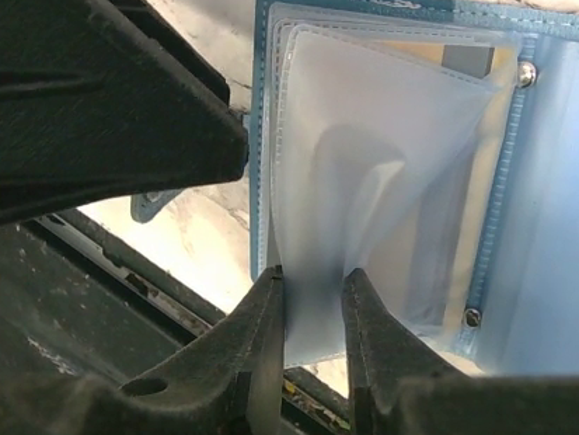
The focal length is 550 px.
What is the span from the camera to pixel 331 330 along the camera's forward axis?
0.146 metres

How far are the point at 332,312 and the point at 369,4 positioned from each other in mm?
82

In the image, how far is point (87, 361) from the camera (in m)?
0.286

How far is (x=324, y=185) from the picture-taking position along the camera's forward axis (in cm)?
12.8

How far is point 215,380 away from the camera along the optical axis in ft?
0.258

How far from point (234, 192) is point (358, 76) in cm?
8.7

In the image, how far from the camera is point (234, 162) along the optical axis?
118 millimetres

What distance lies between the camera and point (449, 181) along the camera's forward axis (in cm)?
13.8

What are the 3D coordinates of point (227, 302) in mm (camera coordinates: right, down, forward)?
(-24, 33, 219)

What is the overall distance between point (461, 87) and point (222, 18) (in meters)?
0.083

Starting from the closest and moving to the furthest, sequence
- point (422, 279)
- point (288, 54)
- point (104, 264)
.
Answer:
1. point (288, 54)
2. point (422, 279)
3. point (104, 264)

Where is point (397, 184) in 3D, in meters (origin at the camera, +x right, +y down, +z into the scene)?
(0.027, -0.008, 0.135)

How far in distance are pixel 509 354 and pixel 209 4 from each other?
138 millimetres

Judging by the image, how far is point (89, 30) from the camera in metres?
0.092

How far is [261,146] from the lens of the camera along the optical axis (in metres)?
0.175

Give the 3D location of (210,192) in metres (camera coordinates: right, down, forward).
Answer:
(-0.028, -0.009, 0.203)

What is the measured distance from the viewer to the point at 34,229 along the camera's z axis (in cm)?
27.7

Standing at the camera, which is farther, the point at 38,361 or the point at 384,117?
the point at 38,361

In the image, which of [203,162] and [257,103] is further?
[257,103]

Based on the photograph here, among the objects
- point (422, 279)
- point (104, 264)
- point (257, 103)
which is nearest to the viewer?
point (422, 279)

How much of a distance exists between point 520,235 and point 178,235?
0.433 feet

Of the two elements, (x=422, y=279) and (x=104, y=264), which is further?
(x=104, y=264)

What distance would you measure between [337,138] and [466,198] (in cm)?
4.0
